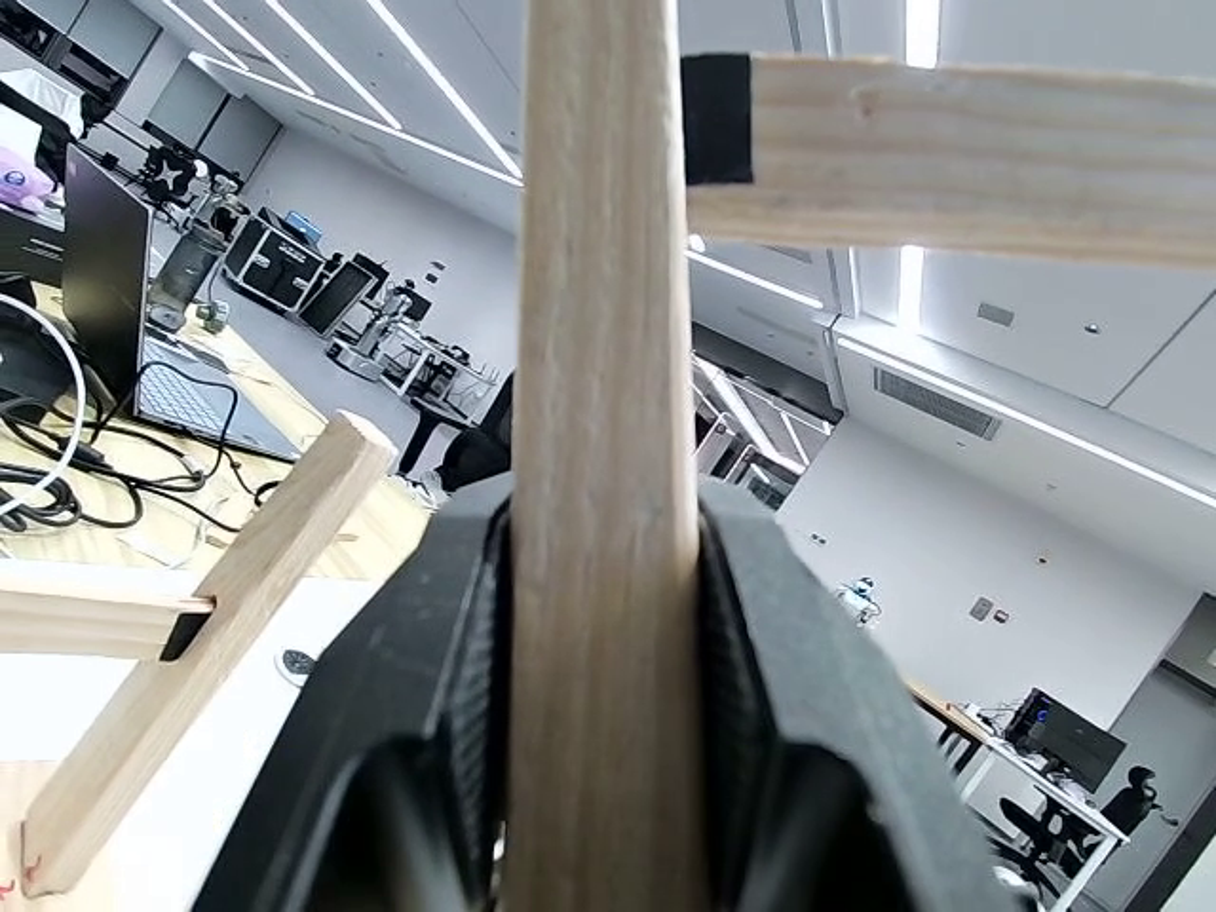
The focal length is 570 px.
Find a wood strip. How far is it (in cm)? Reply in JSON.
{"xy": [605, 836], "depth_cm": 6.5}
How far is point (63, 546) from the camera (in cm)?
44.6
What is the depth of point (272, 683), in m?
0.43
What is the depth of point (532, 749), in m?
0.07
